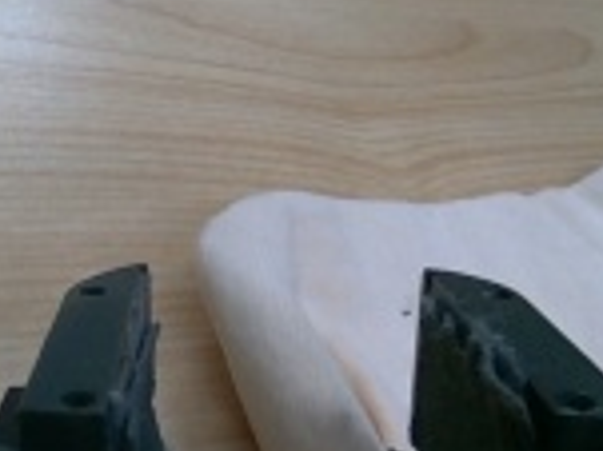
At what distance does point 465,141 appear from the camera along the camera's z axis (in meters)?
0.202

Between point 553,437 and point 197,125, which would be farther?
point 197,125

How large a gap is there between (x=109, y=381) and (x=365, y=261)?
0.085 m

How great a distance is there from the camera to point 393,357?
139 millimetres

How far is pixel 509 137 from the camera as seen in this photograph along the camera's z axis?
0.210 m

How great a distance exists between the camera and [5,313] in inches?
4.85

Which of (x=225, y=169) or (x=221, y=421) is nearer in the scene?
(x=221, y=421)

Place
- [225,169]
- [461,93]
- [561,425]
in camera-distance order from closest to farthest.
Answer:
[561,425] < [225,169] < [461,93]

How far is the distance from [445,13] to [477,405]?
0.164m

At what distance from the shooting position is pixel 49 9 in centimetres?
16.9

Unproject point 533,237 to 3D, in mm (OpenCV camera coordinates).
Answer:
(47, 3, 185)

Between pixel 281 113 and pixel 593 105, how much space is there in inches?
3.81

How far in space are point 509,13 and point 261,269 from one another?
0.149 meters

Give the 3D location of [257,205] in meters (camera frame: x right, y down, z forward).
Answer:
(-0.008, -0.003, 0.147)

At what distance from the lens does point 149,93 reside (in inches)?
6.57

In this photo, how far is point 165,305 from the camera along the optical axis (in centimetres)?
13.5

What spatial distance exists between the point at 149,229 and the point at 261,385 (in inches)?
1.68

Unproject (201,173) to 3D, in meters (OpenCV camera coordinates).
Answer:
(-0.019, -0.009, 0.159)

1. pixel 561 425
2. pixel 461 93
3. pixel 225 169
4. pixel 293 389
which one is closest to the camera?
pixel 561 425

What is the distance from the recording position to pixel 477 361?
88mm

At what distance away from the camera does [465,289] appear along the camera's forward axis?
0.099 meters

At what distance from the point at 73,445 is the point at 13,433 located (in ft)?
0.036

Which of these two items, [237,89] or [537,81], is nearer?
[237,89]
